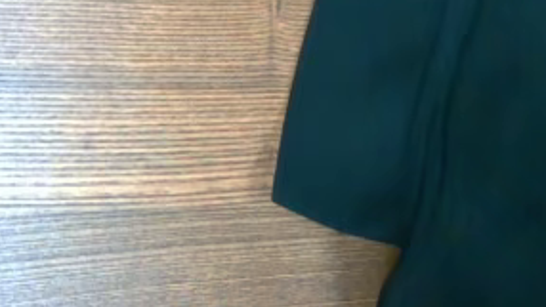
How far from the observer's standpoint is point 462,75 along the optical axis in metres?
0.278

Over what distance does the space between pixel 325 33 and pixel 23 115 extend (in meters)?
0.129

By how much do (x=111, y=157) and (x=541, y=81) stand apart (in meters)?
0.196

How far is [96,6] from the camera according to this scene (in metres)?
0.261

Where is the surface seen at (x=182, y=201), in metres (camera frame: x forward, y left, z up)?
(0.273, 0.038, -0.020)

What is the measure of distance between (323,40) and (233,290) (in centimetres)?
11.8

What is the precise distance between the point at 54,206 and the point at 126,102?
5.2cm

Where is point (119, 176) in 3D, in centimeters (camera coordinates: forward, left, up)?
(26.9, 6.3, -0.9)

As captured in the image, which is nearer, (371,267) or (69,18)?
(69,18)

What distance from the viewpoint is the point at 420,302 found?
0.287m

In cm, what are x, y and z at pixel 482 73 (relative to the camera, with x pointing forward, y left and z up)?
(27.8, -9.7, 3.7)

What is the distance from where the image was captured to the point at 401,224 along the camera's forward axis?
0.286 m

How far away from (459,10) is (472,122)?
5.3 cm

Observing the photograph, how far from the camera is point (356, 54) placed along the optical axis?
0.906 ft

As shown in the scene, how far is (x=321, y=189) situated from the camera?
28.0 centimetres

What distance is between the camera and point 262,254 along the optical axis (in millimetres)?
280

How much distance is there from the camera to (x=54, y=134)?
264 millimetres

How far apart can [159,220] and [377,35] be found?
0.411 ft

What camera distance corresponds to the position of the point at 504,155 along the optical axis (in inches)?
11.08
